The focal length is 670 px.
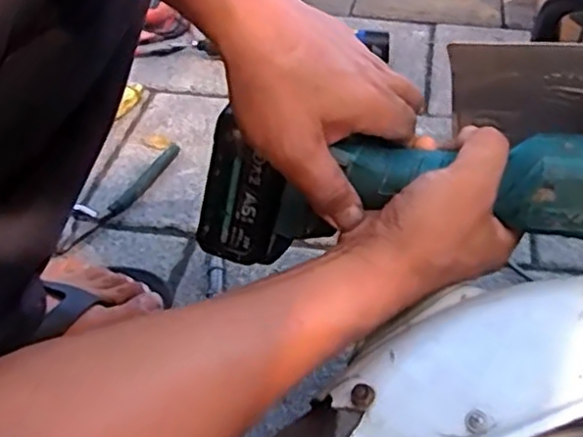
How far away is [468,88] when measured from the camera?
0.46 m

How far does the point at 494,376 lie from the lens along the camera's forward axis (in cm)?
34.9

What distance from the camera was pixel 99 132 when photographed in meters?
0.54

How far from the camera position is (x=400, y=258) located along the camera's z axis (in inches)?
14.62

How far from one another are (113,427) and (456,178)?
0.22m

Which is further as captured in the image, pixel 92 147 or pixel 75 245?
pixel 75 245

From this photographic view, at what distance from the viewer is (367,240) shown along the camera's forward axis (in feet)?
1.28

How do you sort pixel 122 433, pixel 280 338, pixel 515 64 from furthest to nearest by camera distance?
pixel 515 64 > pixel 280 338 > pixel 122 433

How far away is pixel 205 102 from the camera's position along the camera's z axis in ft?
3.01

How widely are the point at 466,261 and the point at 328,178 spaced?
3.75 inches

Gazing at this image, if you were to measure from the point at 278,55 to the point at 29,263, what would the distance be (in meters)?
0.30

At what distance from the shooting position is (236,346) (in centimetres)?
32.3

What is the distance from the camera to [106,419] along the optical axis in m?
0.28

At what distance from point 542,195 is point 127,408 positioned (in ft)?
0.82

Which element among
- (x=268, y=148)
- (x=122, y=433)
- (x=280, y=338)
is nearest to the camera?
(x=122, y=433)

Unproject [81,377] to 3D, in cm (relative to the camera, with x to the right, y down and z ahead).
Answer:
(-8.1, 6.2, 28.6)

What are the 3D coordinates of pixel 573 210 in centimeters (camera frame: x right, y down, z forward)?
(16.9, -0.5, 38.3)

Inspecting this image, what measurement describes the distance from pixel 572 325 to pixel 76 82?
364 mm

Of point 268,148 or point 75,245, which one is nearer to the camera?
point 268,148

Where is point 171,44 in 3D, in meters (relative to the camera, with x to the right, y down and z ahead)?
(-0.173, -0.257, 0.991)

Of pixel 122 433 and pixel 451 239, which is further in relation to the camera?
pixel 451 239

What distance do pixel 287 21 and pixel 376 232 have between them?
0.431 feet

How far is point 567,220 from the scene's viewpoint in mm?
388
